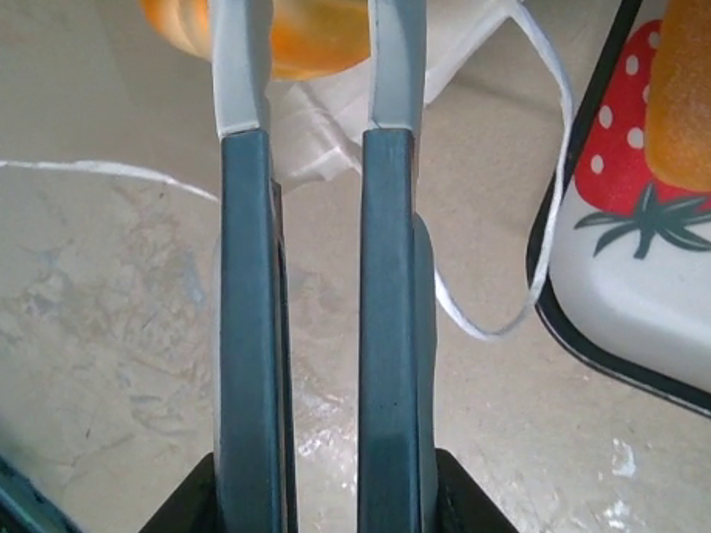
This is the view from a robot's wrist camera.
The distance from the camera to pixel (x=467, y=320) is 26.5 cm.
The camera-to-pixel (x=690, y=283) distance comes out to 23.0 cm.
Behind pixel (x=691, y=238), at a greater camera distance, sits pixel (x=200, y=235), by 9.8 cm.
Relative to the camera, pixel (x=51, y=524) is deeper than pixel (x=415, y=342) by 30.2 cm.
